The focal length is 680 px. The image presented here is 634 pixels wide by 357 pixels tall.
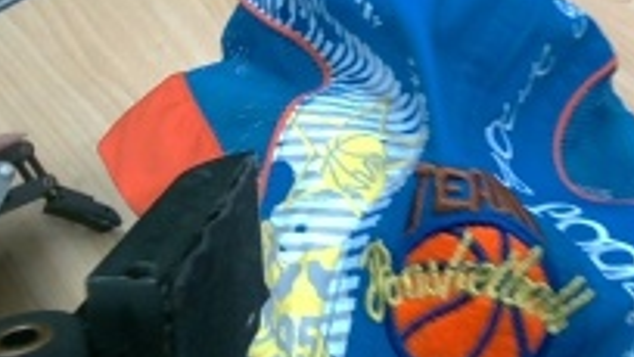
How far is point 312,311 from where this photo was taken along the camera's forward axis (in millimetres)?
143

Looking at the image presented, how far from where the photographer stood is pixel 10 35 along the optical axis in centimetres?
51.9

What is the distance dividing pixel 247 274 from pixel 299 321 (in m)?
0.050

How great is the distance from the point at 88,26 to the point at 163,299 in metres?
0.483

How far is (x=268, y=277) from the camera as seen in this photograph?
0.153 m

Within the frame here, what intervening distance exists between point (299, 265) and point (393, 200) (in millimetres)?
28

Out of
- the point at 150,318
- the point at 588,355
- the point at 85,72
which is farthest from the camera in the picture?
the point at 85,72

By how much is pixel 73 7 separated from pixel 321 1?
0.404 m

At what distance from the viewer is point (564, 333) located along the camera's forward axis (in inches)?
4.99

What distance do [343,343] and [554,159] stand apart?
0.293 feet

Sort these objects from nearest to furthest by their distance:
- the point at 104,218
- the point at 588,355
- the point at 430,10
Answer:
the point at 588,355
the point at 430,10
the point at 104,218

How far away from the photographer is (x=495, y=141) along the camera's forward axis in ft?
0.572

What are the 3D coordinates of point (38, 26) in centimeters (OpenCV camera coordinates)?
(-20.1, -11.2, 52.0)

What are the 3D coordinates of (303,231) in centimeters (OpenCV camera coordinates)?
(-0.3, 1.1, 14.9)

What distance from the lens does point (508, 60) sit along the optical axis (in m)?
0.172

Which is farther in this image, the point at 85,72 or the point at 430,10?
the point at 85,72

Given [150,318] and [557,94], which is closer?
[150,318]

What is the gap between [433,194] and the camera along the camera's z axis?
12.4 cm

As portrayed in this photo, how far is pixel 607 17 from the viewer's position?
47.2 centimetres

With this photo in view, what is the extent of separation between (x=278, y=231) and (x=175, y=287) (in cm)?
8.0

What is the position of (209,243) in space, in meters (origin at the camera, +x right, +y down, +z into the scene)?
(-0.012, 0.008, 0.083)

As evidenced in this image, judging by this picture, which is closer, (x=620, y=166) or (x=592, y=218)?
(x=592, y=218)

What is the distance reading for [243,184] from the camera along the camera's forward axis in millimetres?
97
